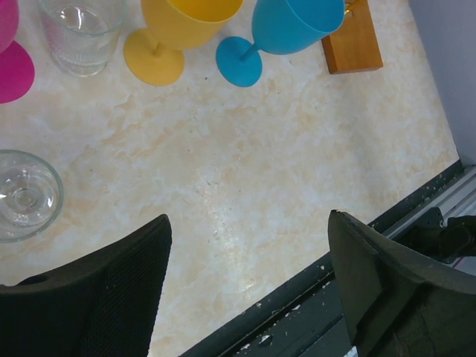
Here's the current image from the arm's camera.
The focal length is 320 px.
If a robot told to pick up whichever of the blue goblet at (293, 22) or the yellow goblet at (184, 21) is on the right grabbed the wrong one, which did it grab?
the yellow goblet
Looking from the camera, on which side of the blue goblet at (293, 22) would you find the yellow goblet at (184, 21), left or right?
left
